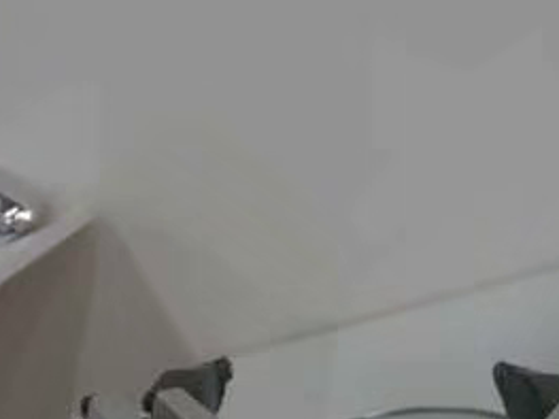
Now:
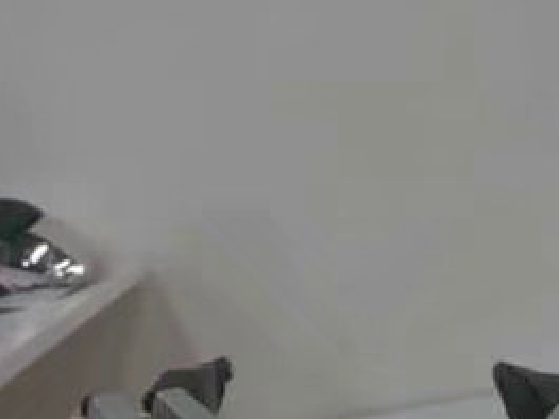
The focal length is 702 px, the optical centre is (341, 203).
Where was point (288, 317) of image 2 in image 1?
[237, 246]
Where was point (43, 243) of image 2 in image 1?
out of view
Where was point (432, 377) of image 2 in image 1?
[380, 291]
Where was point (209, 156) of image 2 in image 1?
[145, 95]
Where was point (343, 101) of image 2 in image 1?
[269, 29]
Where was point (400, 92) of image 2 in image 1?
[324, 16]
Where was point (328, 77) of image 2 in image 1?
[252, 7]
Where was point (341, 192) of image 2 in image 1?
[276, 120]
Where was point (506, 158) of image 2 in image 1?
[432, 73]
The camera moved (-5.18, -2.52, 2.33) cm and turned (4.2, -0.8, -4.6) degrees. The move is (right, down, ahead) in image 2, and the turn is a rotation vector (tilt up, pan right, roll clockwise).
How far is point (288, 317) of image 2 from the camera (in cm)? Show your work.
In image 1: (237, 246)
Lens distortion: small
With the camera's turn undone = (237, 246) rotated by (-4.2, 0.8, 4.6) degrees = (241, 290)
Parallax in x = 241 - 288 = -47 px
Pixels from centre = 241 - 341 = -100 px
Depth = (focal length × move right - pixels from centre × move ahead) / parallax = (702 × (-5.18) - (-100) × 2.33) / (-47) = (-3636.36 - (-233)) / (-47) = -3403.36 / (-47) = 72.4 cm
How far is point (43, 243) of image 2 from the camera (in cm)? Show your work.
In image 1: out of view, so can't triangulate
Depth ≈ 67.9 cm
